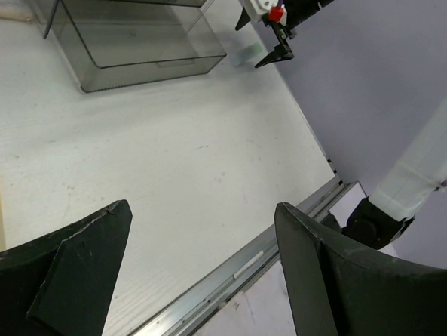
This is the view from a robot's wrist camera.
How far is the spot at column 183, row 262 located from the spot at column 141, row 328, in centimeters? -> 8.2
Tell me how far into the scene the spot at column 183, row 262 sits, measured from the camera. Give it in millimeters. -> 345
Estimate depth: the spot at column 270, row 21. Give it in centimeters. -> 48.4
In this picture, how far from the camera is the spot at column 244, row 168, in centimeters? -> 48.7
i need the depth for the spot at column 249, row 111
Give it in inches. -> 22.1
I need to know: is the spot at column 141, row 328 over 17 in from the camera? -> Nope.
